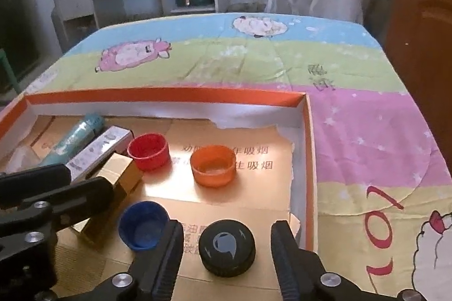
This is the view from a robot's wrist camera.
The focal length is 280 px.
**Suppose the picture is reflected across a vertical line. Would the blue cap seen at (x=141, y=224) then sit to the right or left of the black round cap seen at (x=228, y=250)?**
Right

**If the arm picks up the blue cap seen at (x=141, y=224) and sets it down on the black round cap seen at (x=228, y=250), is its sideways motion in the image rightward?**
Yes

